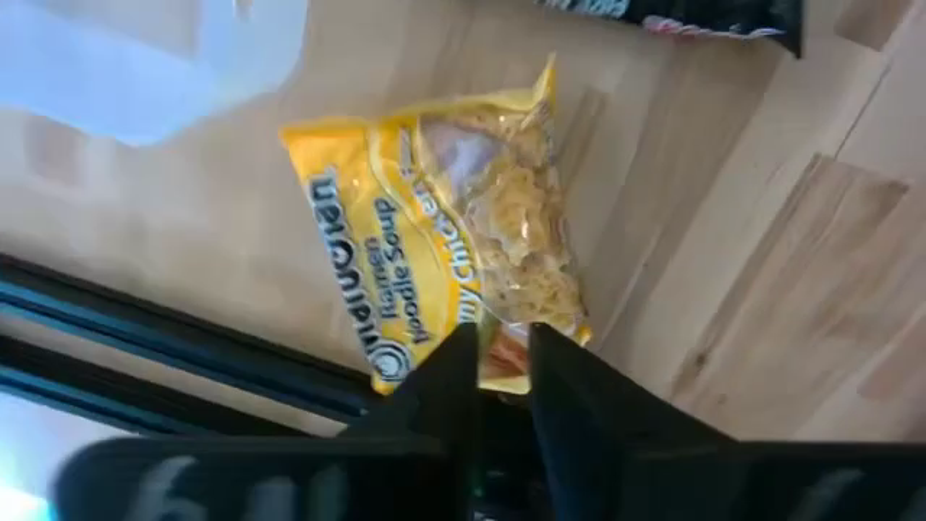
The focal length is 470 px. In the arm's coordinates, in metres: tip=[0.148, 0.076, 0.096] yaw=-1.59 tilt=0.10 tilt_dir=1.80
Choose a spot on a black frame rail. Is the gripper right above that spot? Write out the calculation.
Black frame rail: pixel (174, 348)
Going straight down, the gripper lands at: (511, 250)
Offset right in the picture: about -0.166 m
Offset up in the picture: about -0.064 m
Picture right, in the arm's axes = (cos(yaw), sin(yaw)) = (cos(-1.59), sin(-1.59)) = (-0.019, -1.000)
Picture up, in the arm's axes = (-sin(yaw), cos(yaw)) = (1.000, -0.019)
Move = offset right * picture right + offset up * picture up = -0.166 * (-0.019, -1.000) + (-0.064) * (1.000, -0.019) = (-0.061, 0.167) m
New position = tip + move = (0.148, 0.076) + (-0.061, 0.167) = (0.087, 0.243) m
Distance to move = sqrt((-0.061)^2 + 0.167^2) = 0.178 m
Lined up (within 0.02 m)? 0.178 >= 0.02, so no
